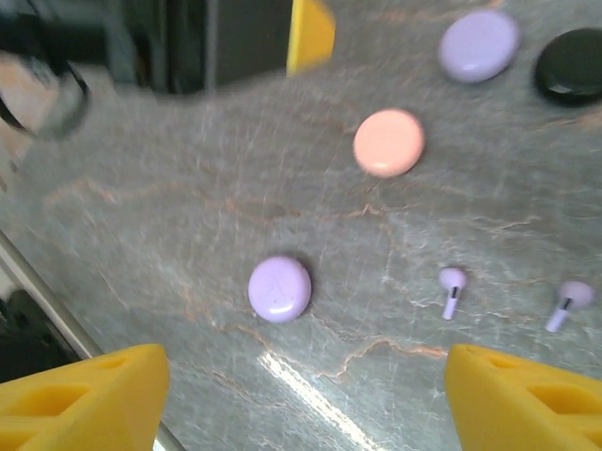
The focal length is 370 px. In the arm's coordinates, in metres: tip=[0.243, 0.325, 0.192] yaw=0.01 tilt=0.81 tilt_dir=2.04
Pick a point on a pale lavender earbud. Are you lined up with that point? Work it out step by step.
Pale lavender earbud: at (452, 277)
Spot straight below the gripper: (414, 334)
Gap right in the image ≈ 0.027 m
Gap up in the image ≈ 0.035 m
Image right, in the arm's axes = (cos(yaw), sin(yaw)) = (cos(0.01), sin(0.01)) = (1.000, 0.010)
Image up, in the arm's axes = (-sin(yaw), cos(yaw)) = (-0.010, 1.000)
Move = gap right · image right + gap up · image up = 0.027 · (1.000, 0.010) + 0.035 · (-0.010, 1.000) = (0.027, 0.035) m
Goal = tip + move = (0.243, 0.325) + (0.027, 0.035) = (0.270, 0.360) m
Distance to move = √(0.027² + 0.035²) = 0.044 m
Lined up (within 0.02 m)? 0.044 ≥ 0.02, so no
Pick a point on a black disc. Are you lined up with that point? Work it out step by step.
Black disc: at (567, 74)
Spot straight below the gripper: (414, 334)
Gap right in the image ≈ 0.106 m
Gap up in the image ≈ 0.153 m
Image right, in the arm's axes = (cos(yaw), sin(yaw)) = (cos(0.01), sin(0.01)) = (1.000, 0.010)
Image up, in the arm's axes = (-sin(yaw), cos(yaw)) = (-0.010, 1.000)
Move = gap right · image right + gap up · image up = 0.106 · (1.000, 0.010) + 0.153 · (-0.010, 1.000) = (0.104, 0.154) m
Goal = tip + move = (0.243, 0.325) + (0.104, 0.154) = (0.347, 0.479) m
Distance to move = √(0.104² + 0.154²) = 0.186 m
Lined up (within 0.02 m)? 0.186 ≥ 0.02, so no
